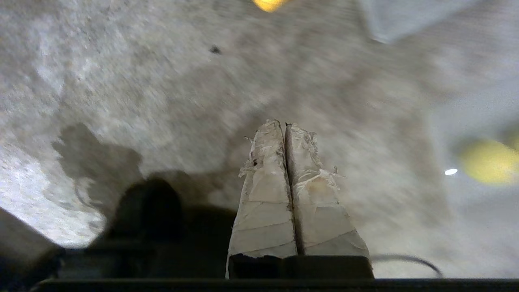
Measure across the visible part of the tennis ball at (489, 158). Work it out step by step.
Physical size ≈ 6.8 cm
Edge pixels: (489, 139), (489, 184)
Apparent size = 184 − 139 = 45 px
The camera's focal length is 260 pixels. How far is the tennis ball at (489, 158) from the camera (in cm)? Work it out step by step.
Depth = focal length × physical size / apparent size = 260 × 6.8 / 45 = 39.3 cm
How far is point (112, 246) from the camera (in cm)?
39.6
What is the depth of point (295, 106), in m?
0.416
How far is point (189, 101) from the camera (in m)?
0.432
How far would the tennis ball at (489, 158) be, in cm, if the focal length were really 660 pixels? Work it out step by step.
Depth = focal length × physical size / apparent size = 660 × 6.8 / 45 = 99.7 cm
